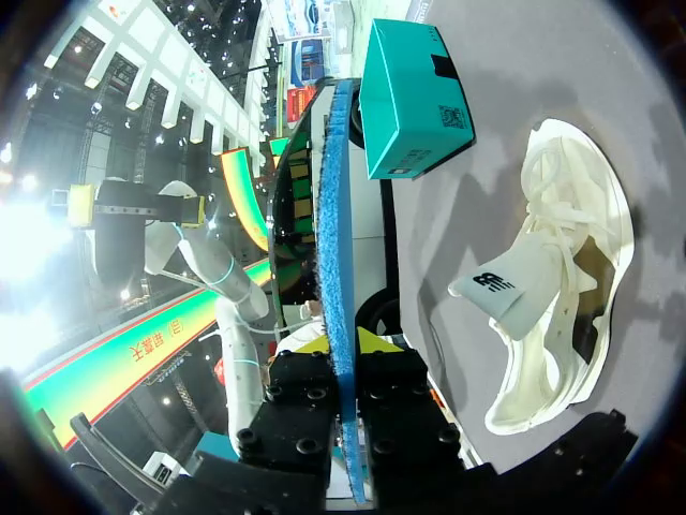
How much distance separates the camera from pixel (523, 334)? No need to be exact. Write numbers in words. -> Nine centimetres.
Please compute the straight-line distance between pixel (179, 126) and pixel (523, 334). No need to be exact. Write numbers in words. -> Six hundred forty-eight centimetres.
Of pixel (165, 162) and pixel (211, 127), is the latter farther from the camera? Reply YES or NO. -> YES.
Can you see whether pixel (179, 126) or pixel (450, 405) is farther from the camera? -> Pixel (179, 126).
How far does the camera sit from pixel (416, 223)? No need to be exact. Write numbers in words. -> Sixty-nine centimetres.
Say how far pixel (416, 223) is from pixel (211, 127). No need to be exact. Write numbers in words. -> Six hundred eighty-three centimetres.
